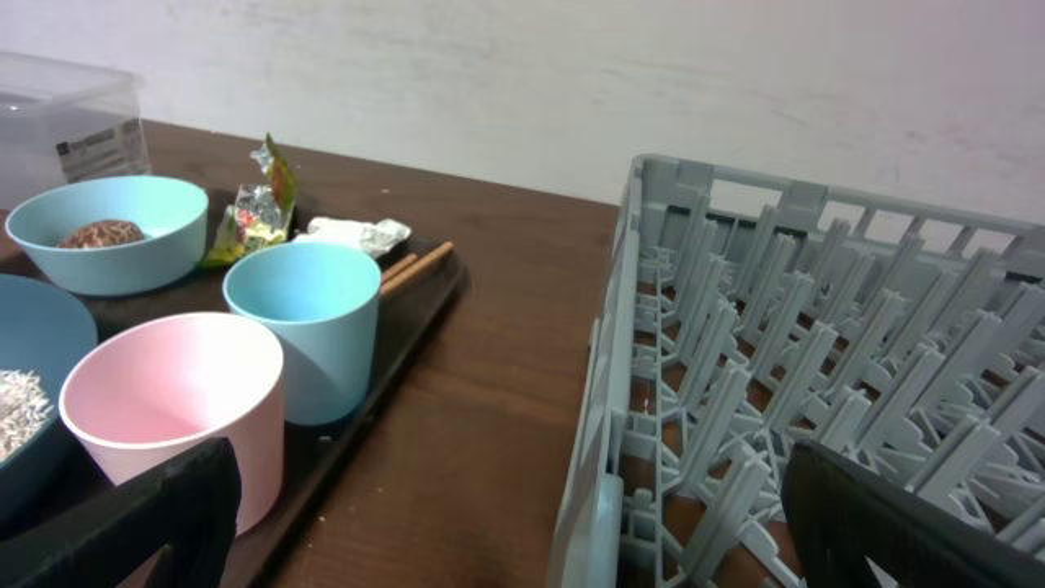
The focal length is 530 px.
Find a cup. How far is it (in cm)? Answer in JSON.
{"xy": [302, 286], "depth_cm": 30.8}
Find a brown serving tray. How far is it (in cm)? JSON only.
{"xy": [412, 311], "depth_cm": 39.6}
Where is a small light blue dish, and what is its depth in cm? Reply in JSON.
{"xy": [160, 203], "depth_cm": 42.5}
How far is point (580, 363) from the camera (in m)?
0.376
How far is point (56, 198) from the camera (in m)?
0.384
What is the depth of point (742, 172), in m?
0.449
